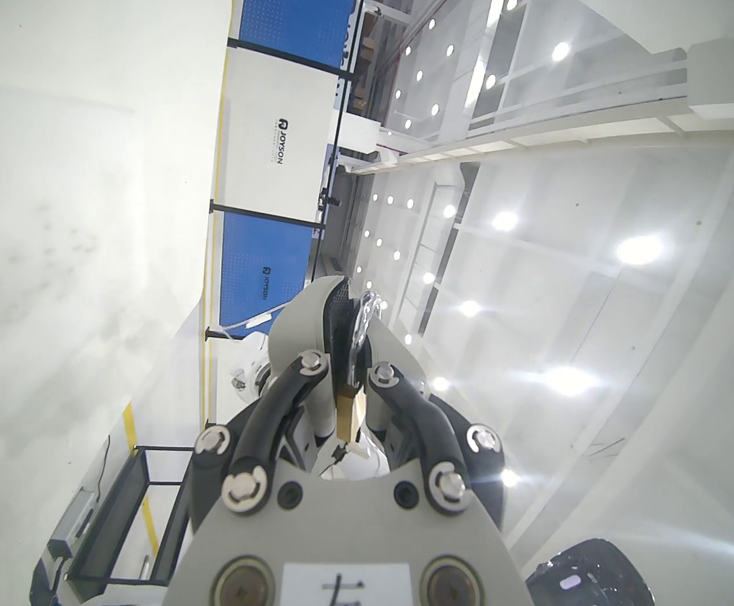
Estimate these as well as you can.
Please tell me the depth of the point at (554, 417) as seen from the camera.

5.72m

Please tell me the depth of the point at (65, 339) as seen from the camera.

0.21m

Please tell me the depth of the point at (154, 505) as seen from the camera.

2.16m

